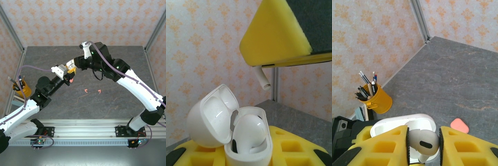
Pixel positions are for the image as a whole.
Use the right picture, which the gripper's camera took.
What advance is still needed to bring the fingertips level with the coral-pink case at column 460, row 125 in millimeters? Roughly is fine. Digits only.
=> 271
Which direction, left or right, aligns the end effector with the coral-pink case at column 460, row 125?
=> right
